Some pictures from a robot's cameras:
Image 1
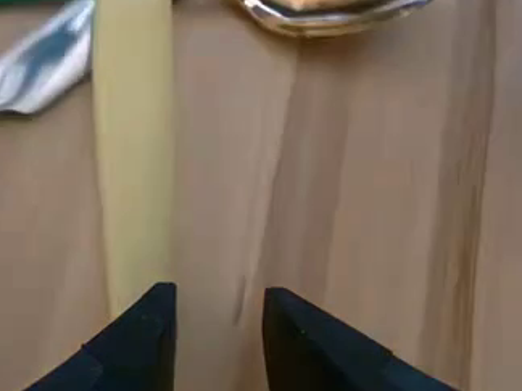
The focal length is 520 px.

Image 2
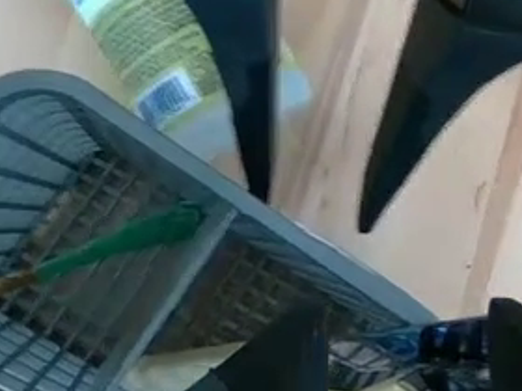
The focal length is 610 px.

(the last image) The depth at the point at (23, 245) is twenty-eight centimetres.
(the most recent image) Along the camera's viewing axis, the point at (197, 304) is twenty-nine centimetres out.
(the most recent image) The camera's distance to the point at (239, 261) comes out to twenty-nine centimetres.
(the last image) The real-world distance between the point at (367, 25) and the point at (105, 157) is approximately fourteen centimetres.
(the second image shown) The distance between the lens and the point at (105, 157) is twenty-eight centimetres.
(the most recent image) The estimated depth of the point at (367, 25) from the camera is thirty centimetres.
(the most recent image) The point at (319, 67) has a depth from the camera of thirty centimetres.
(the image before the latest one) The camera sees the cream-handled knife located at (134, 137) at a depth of twelve centimetres.
